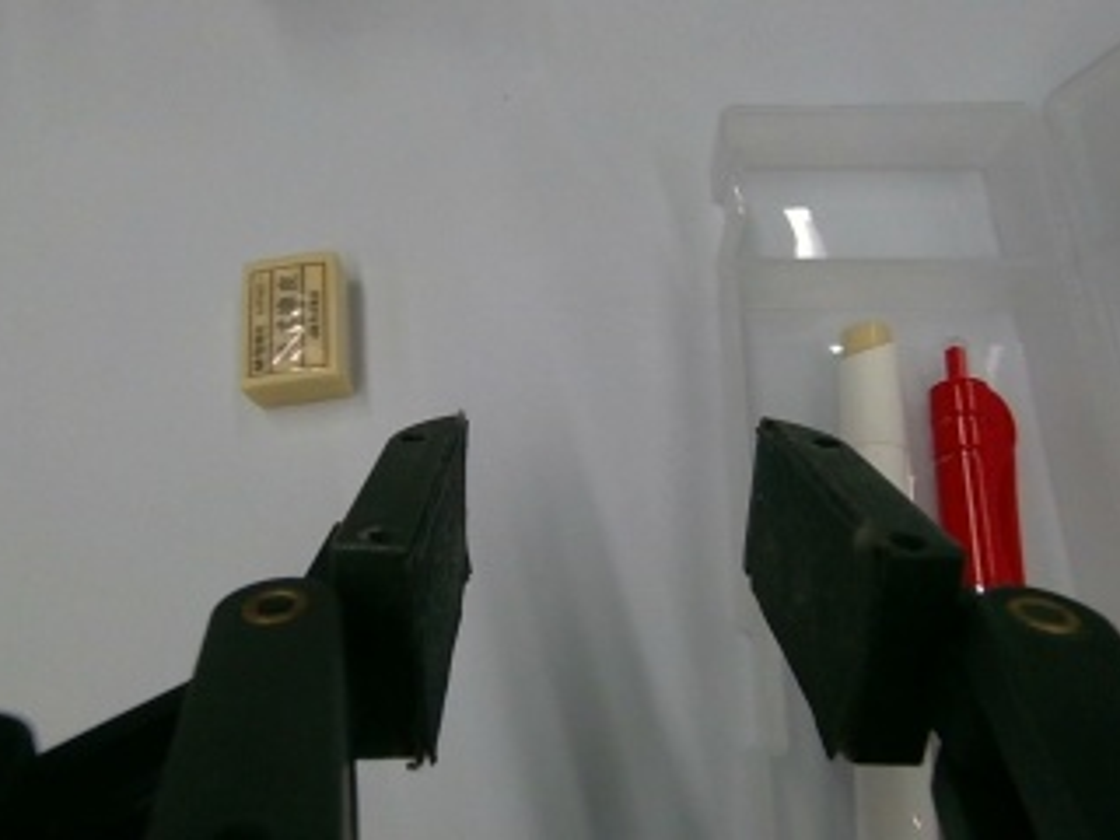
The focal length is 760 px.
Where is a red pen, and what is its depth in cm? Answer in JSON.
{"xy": [971, 463], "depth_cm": 15.3}
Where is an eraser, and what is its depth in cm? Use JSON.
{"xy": [299, 327], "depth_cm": 17.1}
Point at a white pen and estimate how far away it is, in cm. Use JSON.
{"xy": [873, 397], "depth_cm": 15.7}
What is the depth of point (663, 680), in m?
0.151
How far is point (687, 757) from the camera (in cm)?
14.6
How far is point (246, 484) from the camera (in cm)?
17.2
